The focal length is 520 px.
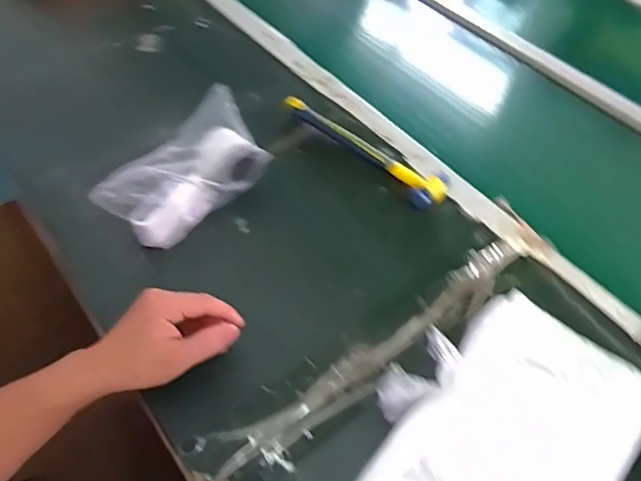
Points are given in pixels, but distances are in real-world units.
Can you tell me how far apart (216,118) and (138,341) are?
0.287 metres

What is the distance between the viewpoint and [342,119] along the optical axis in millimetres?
726

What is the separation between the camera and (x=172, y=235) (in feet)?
1.874

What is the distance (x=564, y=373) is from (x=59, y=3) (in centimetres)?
100.2

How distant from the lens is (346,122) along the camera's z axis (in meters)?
0.721

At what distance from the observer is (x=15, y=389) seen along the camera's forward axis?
1.425ft

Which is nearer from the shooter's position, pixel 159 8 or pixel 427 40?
pixel 159 8

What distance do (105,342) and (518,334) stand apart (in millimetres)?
350

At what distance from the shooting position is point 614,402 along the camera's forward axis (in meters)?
0.406

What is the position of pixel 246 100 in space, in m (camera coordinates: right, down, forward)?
(-0.103, -0.198, 0.744)

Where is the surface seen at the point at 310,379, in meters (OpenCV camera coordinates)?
(-0.008, 0.128, 0.479)

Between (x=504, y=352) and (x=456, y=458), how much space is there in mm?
95

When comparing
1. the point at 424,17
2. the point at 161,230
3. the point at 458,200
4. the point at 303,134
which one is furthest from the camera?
the point at 424,17

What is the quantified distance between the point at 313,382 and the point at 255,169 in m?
0.281

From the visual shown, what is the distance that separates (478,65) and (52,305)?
65.53 inches

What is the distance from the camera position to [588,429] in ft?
1.307

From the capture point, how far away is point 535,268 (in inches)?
21.32

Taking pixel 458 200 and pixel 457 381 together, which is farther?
pixel 458 200

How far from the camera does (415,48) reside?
1992 mm

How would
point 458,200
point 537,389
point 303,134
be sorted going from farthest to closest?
1. point 303,134
2. point 458,200
3. point 537,389

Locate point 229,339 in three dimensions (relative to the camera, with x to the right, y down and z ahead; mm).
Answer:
(-79, 87, 465)

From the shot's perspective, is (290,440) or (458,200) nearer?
(290,440)

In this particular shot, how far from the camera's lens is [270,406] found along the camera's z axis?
46.7 cm
